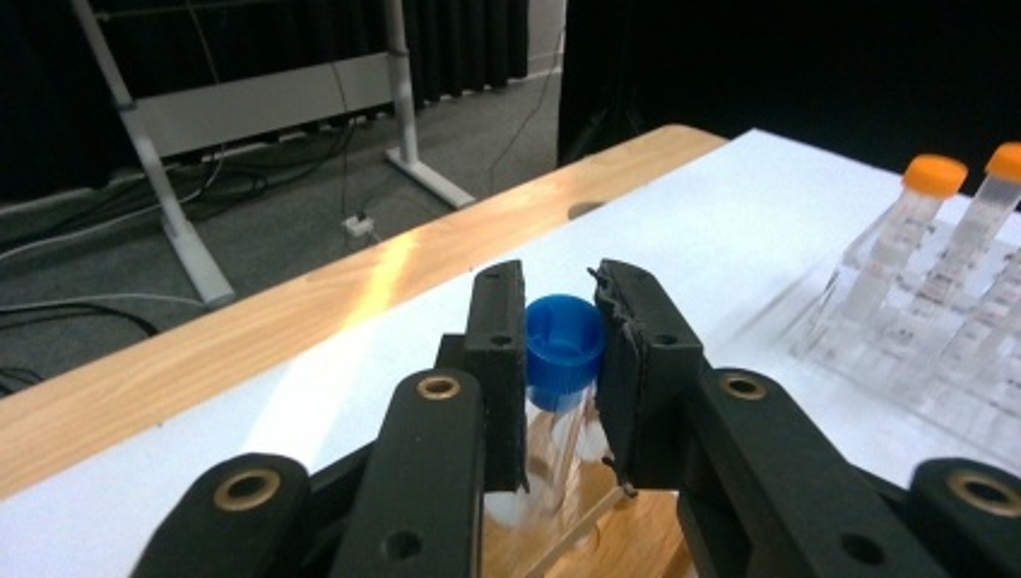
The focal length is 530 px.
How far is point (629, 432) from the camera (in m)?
0.080
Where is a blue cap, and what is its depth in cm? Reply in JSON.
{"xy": [564, 364], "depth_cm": 8.9}
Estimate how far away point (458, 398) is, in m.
0.069
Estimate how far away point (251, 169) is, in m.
1.824
